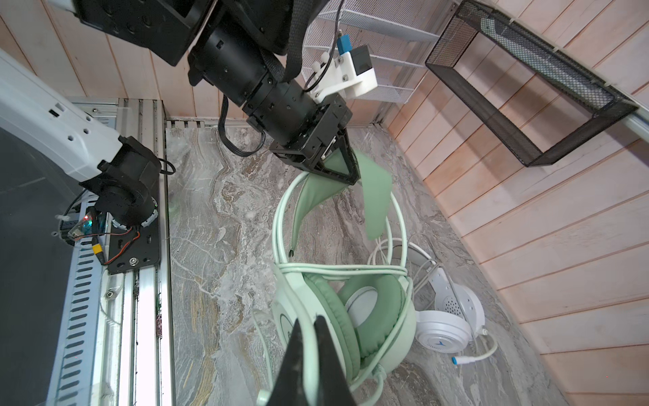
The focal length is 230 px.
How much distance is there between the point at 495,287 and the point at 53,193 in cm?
99.2

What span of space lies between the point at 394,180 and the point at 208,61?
616 millimetres

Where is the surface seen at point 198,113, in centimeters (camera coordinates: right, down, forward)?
(-31.6, -22.8, 65.7)

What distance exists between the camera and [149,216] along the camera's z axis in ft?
1.33

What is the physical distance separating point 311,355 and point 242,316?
1.182ft

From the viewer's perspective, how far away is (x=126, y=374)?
30.6cm

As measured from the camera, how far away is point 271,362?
360 mm

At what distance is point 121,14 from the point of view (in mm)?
154

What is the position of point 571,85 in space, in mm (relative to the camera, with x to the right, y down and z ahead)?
(431, -173, 372)

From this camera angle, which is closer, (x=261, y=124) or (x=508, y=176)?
(x=261, y=124)

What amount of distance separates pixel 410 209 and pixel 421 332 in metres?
0.32

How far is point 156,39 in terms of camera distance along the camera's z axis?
165 millimetres

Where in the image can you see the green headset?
(352, 315)

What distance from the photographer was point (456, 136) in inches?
25.99

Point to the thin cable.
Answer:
(337, 270)

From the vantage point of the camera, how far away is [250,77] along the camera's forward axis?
0.20 m

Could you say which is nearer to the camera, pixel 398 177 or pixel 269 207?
pixel 269 207

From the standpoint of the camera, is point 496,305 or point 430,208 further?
point 430,208

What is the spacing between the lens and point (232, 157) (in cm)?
55.9
